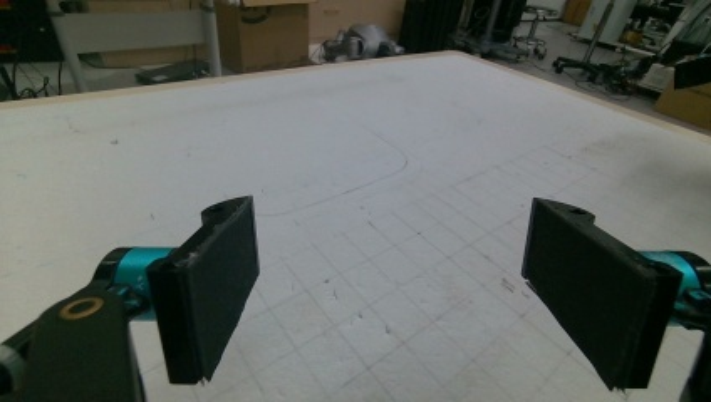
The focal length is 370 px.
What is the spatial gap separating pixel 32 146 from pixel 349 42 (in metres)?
2.408

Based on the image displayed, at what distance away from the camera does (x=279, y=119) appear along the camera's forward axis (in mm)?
327

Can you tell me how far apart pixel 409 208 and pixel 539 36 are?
460.9 cm

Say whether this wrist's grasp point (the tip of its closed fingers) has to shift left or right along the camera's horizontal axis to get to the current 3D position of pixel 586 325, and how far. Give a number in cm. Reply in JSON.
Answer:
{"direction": "right", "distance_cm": 3.9}

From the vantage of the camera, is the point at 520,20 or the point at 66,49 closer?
the point at 66,49

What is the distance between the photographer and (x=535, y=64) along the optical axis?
3248 millimetres

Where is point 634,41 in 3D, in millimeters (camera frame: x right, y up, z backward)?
(2840, 1632, -3676)

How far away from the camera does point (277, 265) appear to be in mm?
188

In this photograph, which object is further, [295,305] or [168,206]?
[168,206]

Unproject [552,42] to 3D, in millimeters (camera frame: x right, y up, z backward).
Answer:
(2105, 1697, -3866)

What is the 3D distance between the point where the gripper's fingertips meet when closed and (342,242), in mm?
96

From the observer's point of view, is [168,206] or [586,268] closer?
[586,268]

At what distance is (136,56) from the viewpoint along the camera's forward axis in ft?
6.856

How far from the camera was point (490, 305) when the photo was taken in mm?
181

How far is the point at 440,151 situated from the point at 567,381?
198mm

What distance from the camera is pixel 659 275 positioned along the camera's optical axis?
0.199 ft

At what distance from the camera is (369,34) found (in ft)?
8.131

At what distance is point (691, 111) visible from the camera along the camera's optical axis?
2445mm

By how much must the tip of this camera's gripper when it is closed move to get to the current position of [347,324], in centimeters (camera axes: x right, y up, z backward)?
(-1.3, -4.8, -5.0)

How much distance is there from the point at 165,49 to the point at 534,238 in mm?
2533

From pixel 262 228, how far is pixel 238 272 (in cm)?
12.5

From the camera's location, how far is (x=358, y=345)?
156 millimetres

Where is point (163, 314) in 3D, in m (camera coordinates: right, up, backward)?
(-0.035, -0.021, -0.066)

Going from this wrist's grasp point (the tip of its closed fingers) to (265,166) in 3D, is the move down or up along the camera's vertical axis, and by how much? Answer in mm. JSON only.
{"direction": "up", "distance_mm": 32}

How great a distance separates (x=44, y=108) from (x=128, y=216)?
0.599 ft

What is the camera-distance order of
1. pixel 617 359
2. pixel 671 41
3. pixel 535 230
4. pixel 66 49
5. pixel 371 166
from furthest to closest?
pixel 671 41
pixel 66 49
pixel 371 166
pixel 535 230
pixel 617 359

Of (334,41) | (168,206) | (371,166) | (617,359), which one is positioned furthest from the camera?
(334,41)
